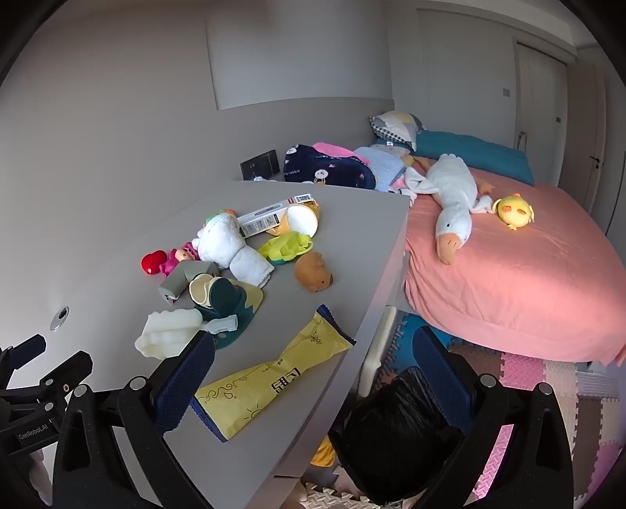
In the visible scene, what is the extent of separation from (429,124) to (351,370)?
2.985 m

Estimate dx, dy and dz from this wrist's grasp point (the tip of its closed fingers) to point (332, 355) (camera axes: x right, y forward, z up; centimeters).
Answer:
(1.5, 6.2, -4.1)

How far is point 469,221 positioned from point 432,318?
0.427 metres

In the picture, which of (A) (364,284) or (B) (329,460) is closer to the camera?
(A) (364,284)

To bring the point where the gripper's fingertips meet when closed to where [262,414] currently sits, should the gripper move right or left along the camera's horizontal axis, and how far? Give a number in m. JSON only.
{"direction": "left", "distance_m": 0.041}

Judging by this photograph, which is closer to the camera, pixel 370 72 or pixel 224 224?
pixel 224 224

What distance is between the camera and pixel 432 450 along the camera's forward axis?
0.550 m

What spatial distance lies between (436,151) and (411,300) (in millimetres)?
1316

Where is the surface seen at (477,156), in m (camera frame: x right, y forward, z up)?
(1.271, 1.397, 0.822)

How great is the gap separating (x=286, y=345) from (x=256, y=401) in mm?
70

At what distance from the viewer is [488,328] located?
78.0 centimetres

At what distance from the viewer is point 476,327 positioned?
81.2 cm

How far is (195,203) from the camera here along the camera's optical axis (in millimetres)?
550

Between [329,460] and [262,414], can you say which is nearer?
[262,414]

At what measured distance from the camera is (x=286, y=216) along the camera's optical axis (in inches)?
13.24

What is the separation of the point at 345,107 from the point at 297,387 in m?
1.444

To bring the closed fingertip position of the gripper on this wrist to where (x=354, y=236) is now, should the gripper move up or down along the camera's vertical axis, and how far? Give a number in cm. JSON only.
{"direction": "up", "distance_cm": 7.5}

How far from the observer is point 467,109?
190.9 cm

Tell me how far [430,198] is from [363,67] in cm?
120.9

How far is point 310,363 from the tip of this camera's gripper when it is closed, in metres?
0.061

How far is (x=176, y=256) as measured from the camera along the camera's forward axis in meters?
0.297

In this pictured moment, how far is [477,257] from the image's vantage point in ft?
2.327

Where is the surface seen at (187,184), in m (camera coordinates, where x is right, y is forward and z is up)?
(-0.316, 0.523, 0.198)

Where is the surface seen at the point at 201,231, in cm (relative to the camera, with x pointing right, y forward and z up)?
(-15.2, 30.1, 4.3)

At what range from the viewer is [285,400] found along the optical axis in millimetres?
172

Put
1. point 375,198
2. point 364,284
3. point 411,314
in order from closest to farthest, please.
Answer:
point 364,284 < point 375,198 < point 411,314

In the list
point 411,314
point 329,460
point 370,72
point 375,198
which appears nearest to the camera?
point 375,198
